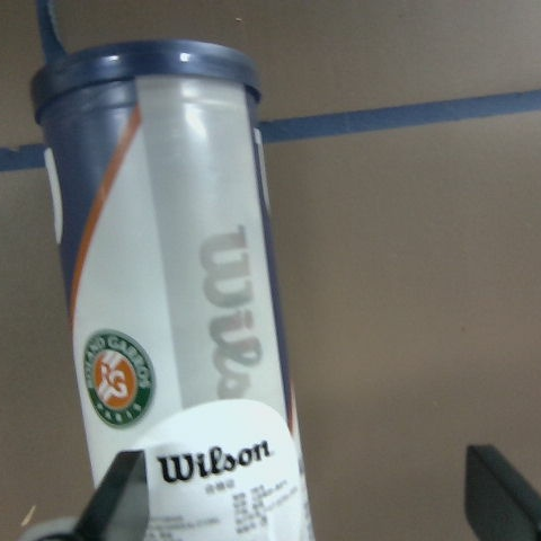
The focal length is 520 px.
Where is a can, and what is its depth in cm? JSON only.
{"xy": [154, 160], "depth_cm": 14.4}
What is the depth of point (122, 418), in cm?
15.1
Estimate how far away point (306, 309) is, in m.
0.232
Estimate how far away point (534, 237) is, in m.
0.251
